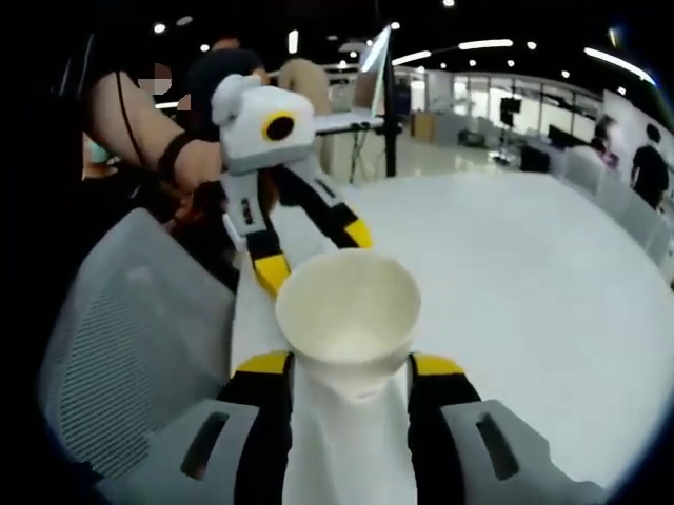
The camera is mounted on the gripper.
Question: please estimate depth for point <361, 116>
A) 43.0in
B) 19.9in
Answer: B

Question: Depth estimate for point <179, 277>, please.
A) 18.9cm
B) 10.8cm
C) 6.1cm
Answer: A

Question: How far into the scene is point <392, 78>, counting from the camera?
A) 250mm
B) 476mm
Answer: B

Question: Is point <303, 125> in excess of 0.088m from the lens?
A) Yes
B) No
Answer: A

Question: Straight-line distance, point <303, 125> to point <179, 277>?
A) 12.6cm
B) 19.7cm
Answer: B

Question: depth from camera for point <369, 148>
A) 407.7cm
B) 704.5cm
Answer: A

